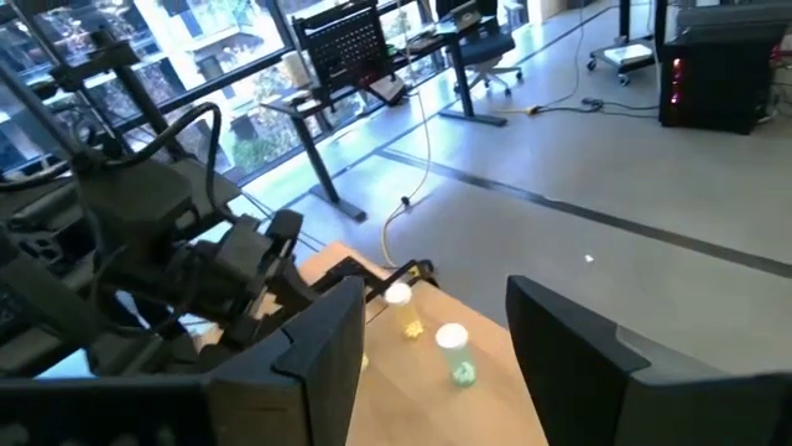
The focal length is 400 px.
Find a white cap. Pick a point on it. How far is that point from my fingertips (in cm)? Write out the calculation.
Where the fingertips would meet: at (442, 291), depth: about 10.9 cm
White cap: at (452, 333), depth: about 34.8 cm
Forward = object depth - fingertip depth = 34.8 - 10.9 = 23.9 cm
Right of the fingertips: about 3.1 cm
Down from the fingertips: about 7.8 cm
Straight-line distance = sqrt(forward^2 + right^2 + down^2) = sqrt(23.9^2 + 3.1^2 + 7.8^2) = 25.3 cm
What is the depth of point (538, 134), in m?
2.832
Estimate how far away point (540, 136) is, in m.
2.794
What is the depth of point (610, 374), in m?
0.062
